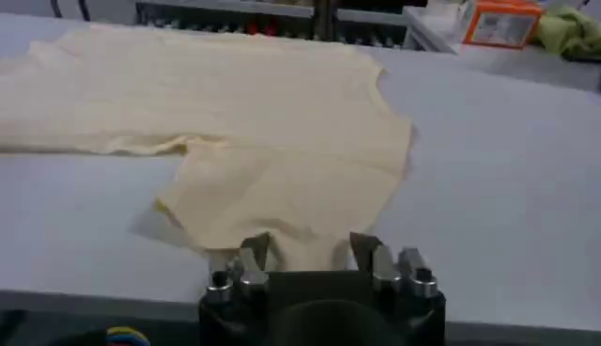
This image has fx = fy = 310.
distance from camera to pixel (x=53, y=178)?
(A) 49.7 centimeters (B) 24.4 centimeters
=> B
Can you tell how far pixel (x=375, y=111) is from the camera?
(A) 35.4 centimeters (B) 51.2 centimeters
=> A
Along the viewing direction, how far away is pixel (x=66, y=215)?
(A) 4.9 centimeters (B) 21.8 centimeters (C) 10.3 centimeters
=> B
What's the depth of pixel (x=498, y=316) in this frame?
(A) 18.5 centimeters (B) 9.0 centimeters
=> A
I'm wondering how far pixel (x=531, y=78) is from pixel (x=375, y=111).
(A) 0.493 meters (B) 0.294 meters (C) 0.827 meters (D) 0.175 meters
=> B
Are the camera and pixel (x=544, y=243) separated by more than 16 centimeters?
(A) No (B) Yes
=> B
